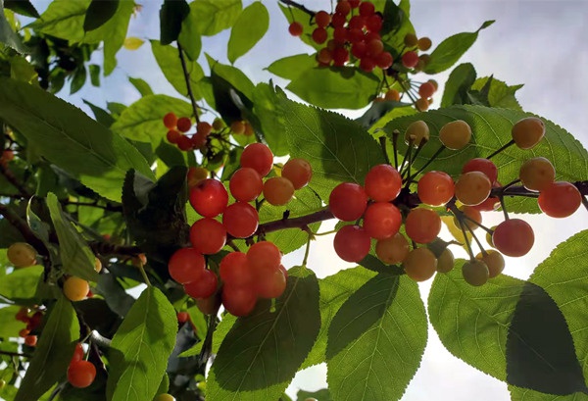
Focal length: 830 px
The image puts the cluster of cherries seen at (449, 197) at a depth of 0.225 m.
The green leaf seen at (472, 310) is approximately 0.040 m in width.
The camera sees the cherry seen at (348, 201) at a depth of 0.226 m.
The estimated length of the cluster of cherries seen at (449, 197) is 0.066 m.
